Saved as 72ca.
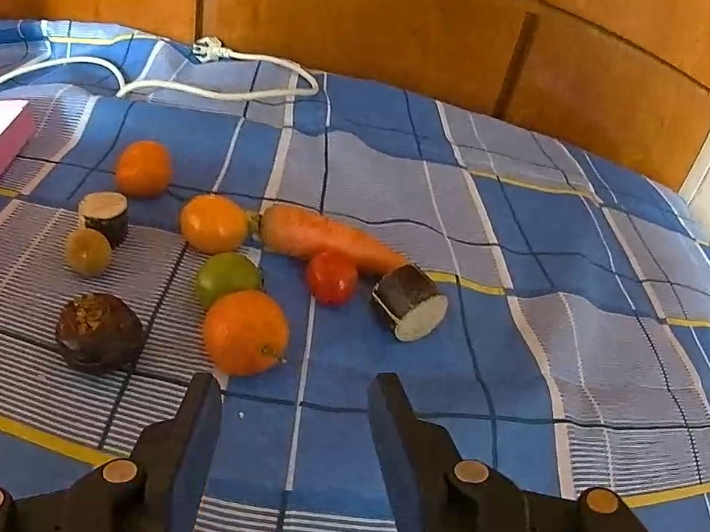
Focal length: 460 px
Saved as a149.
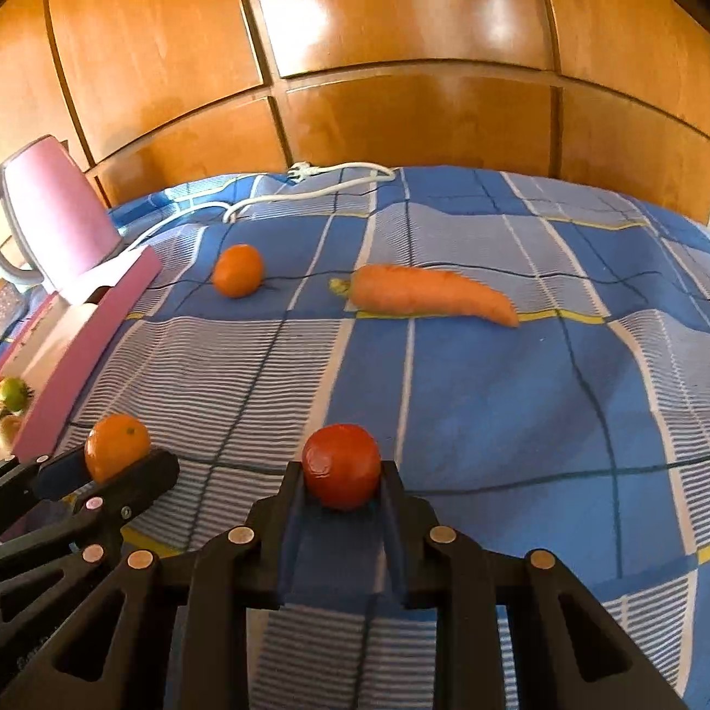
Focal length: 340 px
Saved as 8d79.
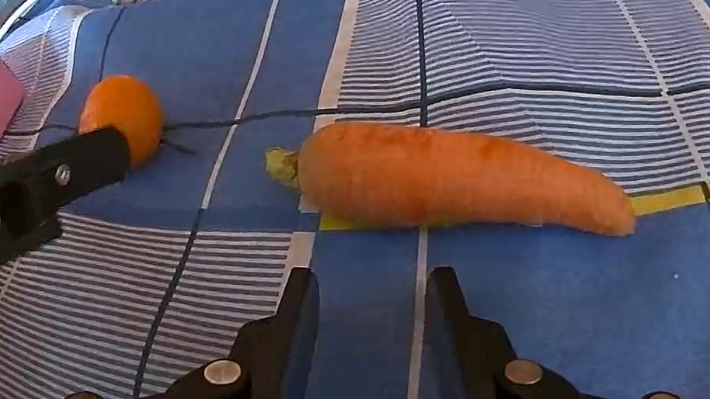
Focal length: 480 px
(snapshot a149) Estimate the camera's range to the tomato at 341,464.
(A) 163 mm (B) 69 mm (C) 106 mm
(C) 106 mm
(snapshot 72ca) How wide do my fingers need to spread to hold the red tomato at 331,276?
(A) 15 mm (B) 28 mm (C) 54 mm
(B) 28 mm
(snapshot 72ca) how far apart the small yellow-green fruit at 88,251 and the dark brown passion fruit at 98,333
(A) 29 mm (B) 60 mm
(B) 60 mm
